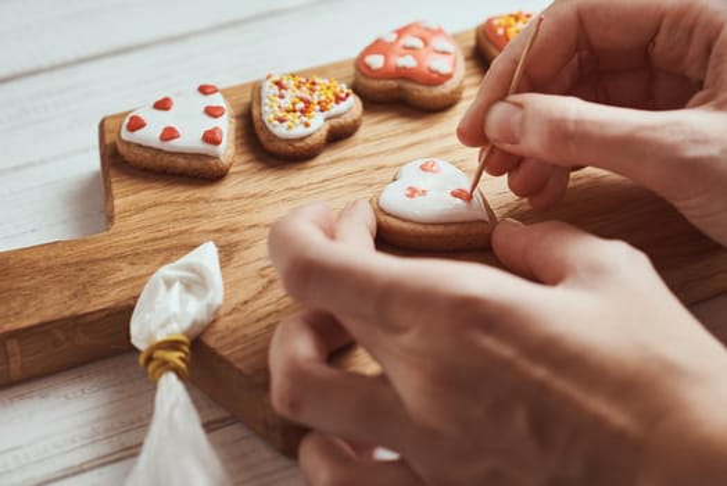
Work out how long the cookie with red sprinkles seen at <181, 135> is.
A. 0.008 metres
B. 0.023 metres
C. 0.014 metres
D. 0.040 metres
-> D.
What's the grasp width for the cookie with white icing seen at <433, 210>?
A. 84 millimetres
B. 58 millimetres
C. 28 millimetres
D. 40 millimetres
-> D.
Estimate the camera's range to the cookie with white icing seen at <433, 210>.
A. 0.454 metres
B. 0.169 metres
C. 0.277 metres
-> A.
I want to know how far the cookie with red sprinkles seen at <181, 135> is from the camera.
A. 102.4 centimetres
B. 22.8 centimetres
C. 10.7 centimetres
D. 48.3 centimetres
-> D.
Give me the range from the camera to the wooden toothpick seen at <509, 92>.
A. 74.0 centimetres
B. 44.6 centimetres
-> B.
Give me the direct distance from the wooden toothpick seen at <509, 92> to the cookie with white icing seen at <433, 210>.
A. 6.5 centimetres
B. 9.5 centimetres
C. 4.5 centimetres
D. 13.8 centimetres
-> C.
